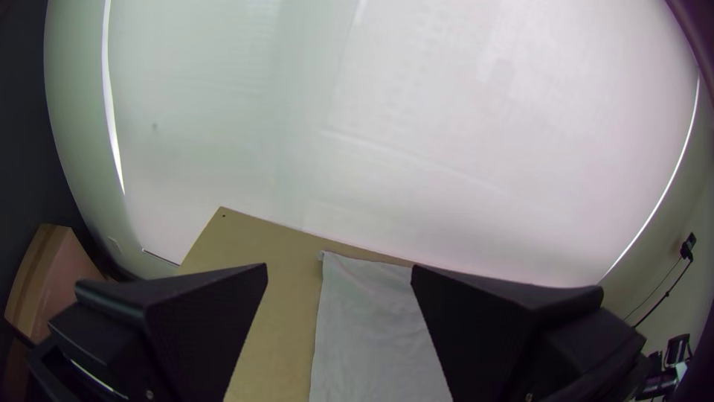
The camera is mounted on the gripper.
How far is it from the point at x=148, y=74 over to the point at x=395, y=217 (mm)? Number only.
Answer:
649
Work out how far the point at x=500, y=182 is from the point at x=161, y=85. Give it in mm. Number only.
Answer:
758
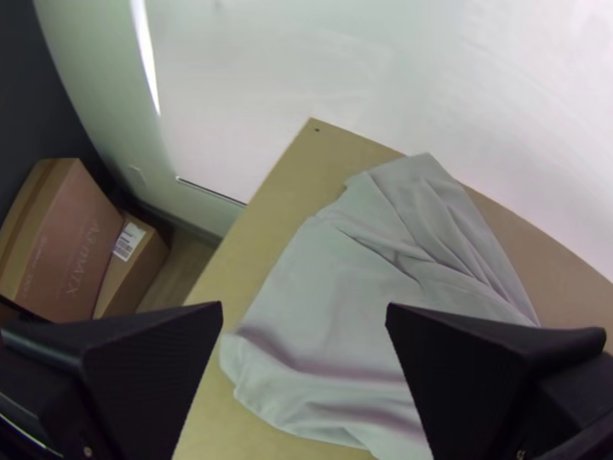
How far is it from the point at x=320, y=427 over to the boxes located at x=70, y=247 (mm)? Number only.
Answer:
936
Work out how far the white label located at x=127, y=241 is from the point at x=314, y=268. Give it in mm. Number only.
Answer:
1007
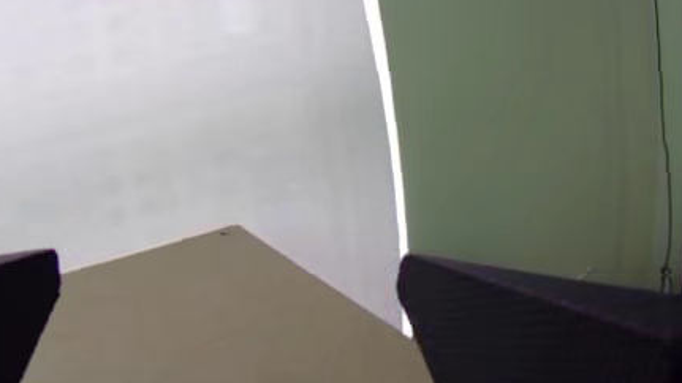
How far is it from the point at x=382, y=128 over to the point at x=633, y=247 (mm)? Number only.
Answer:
972
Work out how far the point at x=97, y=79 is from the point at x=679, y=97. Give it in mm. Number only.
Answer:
1288
